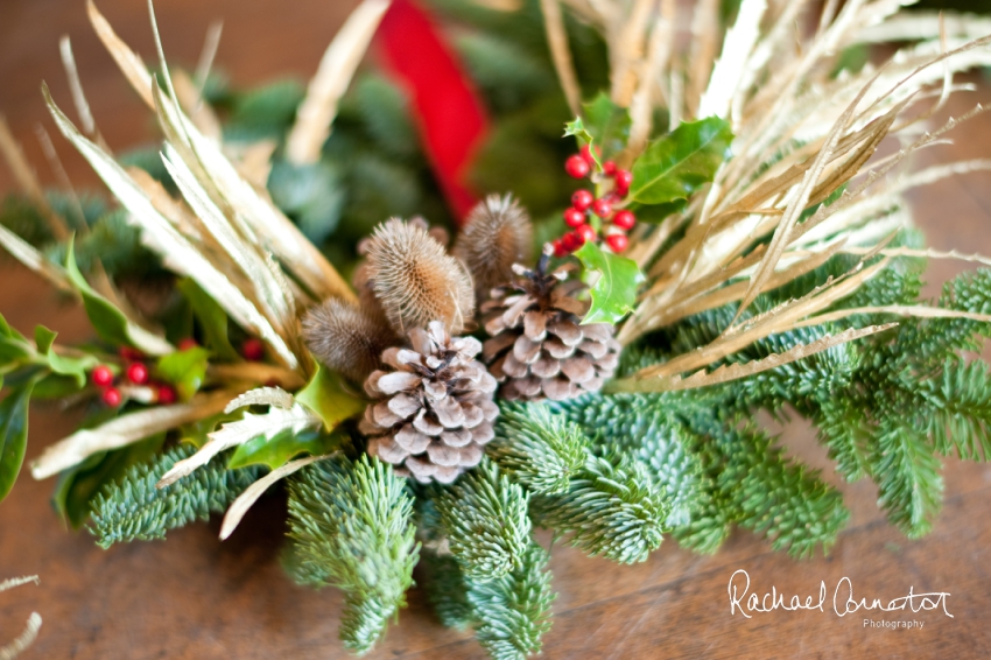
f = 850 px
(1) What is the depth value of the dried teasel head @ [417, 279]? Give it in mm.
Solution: 304 millimetres
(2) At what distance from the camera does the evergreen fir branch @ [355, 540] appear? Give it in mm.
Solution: 288 millimetres
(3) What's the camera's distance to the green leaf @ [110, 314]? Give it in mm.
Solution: 337 millimetres
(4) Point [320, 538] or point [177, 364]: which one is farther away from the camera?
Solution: point [177, 364]
